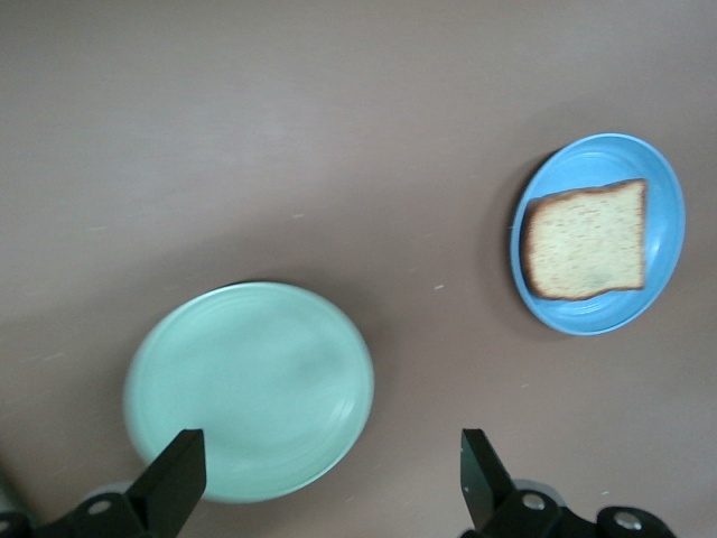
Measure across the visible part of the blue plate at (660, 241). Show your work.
Physical size ≈ 20.9 cm
Edges: (551, 326), (643, 142)
Size in the image = √((643 - 551)² + (326 - 142)²) = 206 px
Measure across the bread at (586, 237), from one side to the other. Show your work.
Physical size ≈ 11.0 cm
Edges: (578, 190), (596, 295)
Size in the image = √((596 - 578)² + (295 - 190)²) = 107 px
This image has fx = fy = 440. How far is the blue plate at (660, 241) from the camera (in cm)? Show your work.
Distance = focal length · physical size / size in the image = 440 · 20.9 / 206 = 44.6 cm
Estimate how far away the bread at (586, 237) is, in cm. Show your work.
Distance = focal length · physical size / size in the image = 440 · 11.0 / 107 = 45.2 cm
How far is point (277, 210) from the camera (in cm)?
37.5
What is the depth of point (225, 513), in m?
0.416
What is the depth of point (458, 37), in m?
0.386
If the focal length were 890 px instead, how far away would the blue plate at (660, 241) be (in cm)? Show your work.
Distance = focal length · physical size / size in the image = 890 · 20.9 / 206 = 90.3 cm
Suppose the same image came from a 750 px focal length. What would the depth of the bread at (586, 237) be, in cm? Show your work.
Distance = focal length · physical size / size in the image = 750 · 11.0 / 107 = 77.1 cm
